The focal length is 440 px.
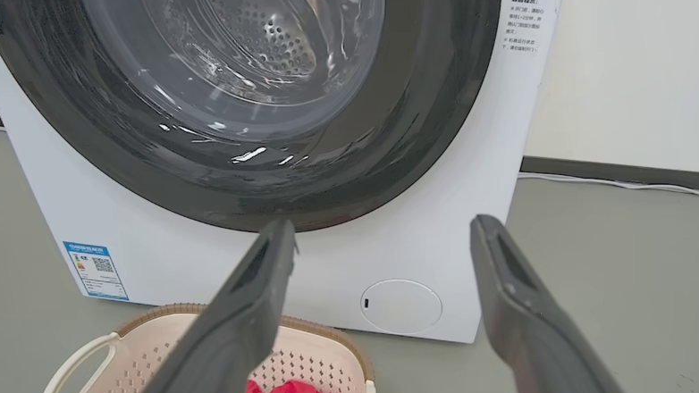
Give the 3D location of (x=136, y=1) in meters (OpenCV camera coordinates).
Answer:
(-0.227, -0.209, 0.477)

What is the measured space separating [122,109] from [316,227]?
25.7 cm

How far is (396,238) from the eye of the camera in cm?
55.0

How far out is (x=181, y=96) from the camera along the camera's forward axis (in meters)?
0.510

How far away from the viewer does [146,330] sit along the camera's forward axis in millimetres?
538

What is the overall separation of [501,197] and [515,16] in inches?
7.68

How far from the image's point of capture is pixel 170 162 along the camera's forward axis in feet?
1.658

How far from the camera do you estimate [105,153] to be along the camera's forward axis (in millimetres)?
512

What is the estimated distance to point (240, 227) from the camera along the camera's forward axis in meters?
0.530

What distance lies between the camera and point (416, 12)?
37.8 cm

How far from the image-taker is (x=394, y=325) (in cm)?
63.8

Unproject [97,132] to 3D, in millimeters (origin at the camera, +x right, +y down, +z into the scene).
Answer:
(-281, -72, 506)

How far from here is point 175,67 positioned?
50.5cm

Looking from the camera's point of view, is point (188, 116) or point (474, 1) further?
point (188, 116)

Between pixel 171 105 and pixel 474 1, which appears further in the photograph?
pixel 171 105

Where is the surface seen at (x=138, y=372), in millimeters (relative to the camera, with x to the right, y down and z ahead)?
(-253, 211, 543)

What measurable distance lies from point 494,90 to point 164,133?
1.190 ft

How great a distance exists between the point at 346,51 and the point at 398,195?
0.158 meters

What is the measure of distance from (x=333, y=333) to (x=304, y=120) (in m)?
0.247

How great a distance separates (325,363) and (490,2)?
42.7 centimetres
